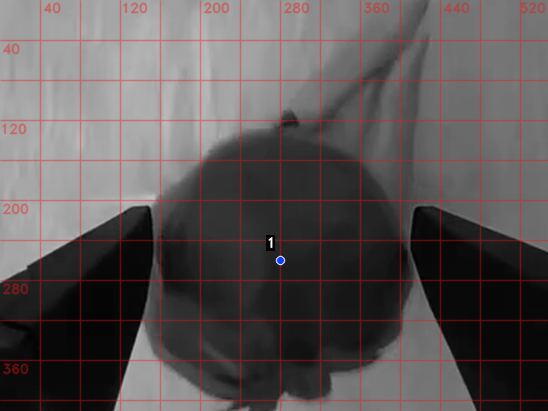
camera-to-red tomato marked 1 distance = 3.8 inches.
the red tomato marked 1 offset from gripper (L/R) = Left: 0.1 inches.
